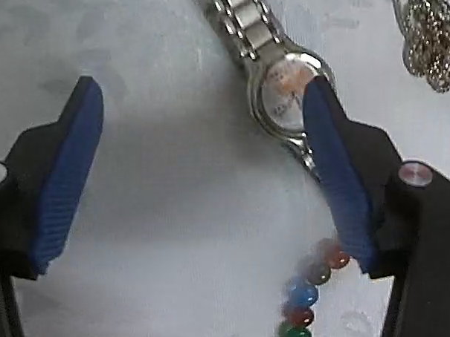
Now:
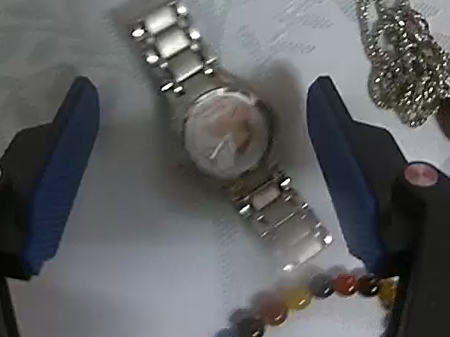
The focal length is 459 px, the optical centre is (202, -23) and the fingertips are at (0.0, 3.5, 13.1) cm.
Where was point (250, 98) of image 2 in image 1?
[315, 62]
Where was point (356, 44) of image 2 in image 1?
[392, 21]
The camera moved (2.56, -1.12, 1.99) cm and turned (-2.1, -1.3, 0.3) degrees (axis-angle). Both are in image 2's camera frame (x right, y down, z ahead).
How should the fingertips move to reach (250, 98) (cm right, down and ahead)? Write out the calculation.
Match in image 1: (315, 62)
Lens distortion: small
Corrected for the turn = (315, 62) rotated by (2.1, 1.3, -0.3) degrees = (326, 45)
Shift in x = 326 - 250 = 76 px
Pixels from centre = 326 - 202 = 124 px
Depth = (focal length · move right - pixels from centre · move ahead) / shift = (459 · 2.56 - 124 · 1.99) / 76 = (1175.04 - 246.76) / 76 = 928.28 / 76 = 12.2 cm
Right of the camera = (x - centre x) · depth / focal length = (250 - 202) · 12.2 / 459 = 1.3 cm
Down from the camera = (y - centre y) · depth / focal length = (98 - (-23)) · 12.2 / 459 = 3.2 cm
Offset = (right, down, depth) - fingertips = (1.3, 3.2, 12.2) - (0.0, 3.5, 13.1) = (1.3, -0.3, -0.9) cm
Between the fingers? yes
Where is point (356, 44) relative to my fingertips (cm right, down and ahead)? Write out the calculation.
Match in image 1: (392, 21)
Lens distortion: too large to triangulate
Depth by eye ≈ 14.0 cm
Right of the camera ≈ 4.9 cm
Down from the camera ≈ 2.1 cm
Offset = (right, down, depth) - fingertips = (4.9, 2.1, 14.0) - (0.0, 3.5, 13.1) = (4.9, -1.4, 0.9) cm
Between the fingers? maybe
